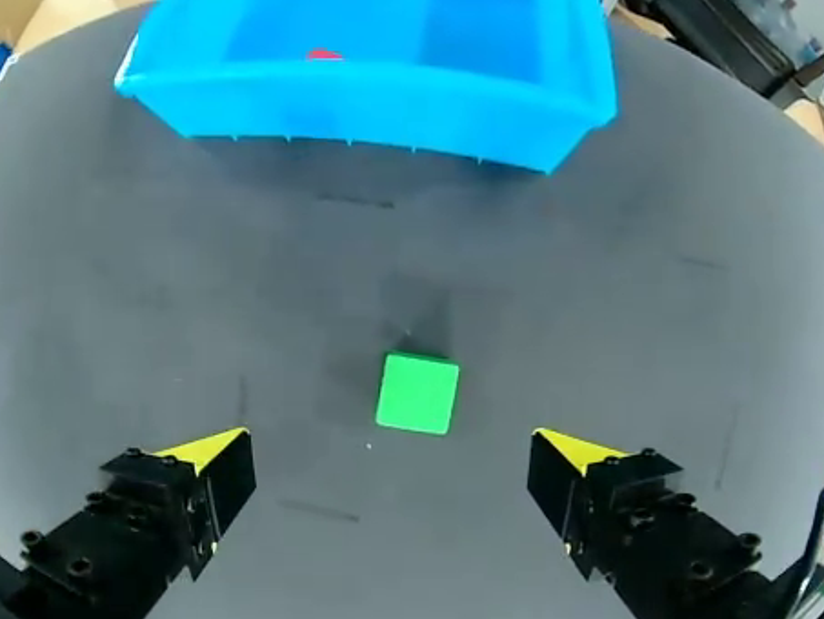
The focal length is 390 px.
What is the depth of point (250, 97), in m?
0.144
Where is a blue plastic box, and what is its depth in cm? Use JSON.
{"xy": [377, 122], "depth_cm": 16.4}
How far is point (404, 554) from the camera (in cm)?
16.9
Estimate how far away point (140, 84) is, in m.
0.121
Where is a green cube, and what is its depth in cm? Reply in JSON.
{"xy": [415, 392], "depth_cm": 15.0}
